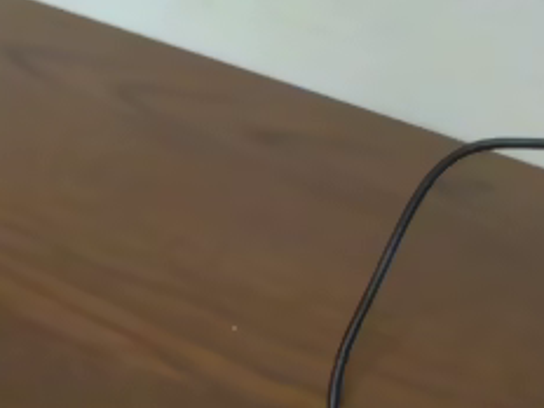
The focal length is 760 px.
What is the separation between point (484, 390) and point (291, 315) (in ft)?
0.324

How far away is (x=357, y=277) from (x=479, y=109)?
24.7cm

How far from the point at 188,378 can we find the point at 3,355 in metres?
0.076

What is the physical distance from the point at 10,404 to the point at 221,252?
0.143 m

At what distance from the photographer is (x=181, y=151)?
1.601ft

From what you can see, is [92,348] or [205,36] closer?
[92,348]

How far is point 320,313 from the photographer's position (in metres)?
0.383

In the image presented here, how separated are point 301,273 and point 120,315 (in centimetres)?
10.3

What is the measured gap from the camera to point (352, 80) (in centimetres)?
61.5

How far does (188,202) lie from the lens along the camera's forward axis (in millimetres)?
440

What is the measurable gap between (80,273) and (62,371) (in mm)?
66

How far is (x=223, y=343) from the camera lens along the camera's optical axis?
35.1 cm

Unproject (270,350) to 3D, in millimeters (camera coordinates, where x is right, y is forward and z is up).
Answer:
(0, 353, -68)

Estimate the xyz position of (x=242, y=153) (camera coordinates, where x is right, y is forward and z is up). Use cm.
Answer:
(-1.9, 50.2, 3.3)

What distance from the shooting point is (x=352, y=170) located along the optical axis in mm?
515

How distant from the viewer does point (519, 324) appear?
40.8cm

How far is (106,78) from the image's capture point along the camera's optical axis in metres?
0.554

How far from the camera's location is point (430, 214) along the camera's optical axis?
1.599 ft

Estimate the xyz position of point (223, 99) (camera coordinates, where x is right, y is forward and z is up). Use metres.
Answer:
(-0.035, 0.567, 0.077)

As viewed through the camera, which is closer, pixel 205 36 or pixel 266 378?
pixel 266 378
